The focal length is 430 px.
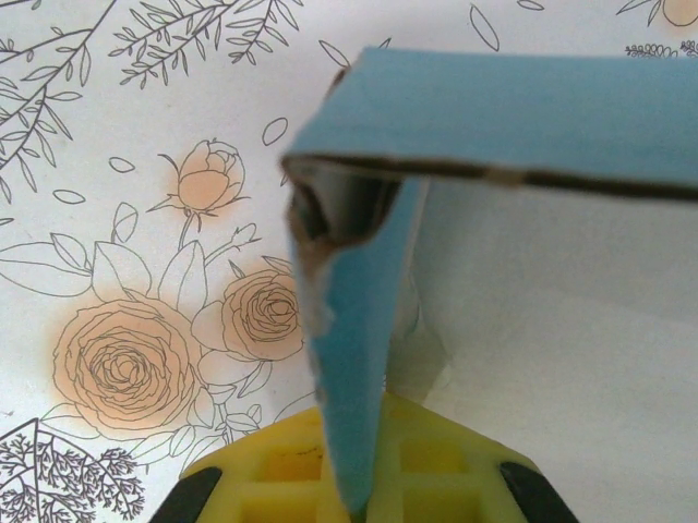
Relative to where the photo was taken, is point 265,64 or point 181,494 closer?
point 181,494

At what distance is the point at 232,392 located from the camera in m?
0.120

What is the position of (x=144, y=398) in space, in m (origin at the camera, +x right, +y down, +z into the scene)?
(-0.058, 0.038, 0.118)

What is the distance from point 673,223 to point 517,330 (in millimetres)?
50

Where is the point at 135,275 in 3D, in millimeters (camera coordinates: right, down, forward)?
(-58, 3, 112)

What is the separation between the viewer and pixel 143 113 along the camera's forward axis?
106mm

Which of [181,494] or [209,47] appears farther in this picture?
[209,47]

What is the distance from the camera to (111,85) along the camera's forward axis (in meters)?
0.104

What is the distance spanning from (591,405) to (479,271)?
0.179 ft

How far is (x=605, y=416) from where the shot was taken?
0.408 ft

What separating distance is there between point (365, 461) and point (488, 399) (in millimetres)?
70

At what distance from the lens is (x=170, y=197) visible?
110 mm

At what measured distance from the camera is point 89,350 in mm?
114

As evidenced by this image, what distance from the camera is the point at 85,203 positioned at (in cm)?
10.8

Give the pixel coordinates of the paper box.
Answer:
[490,120]

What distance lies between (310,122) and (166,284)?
57 millimetres

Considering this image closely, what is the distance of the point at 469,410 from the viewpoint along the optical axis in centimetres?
12.4
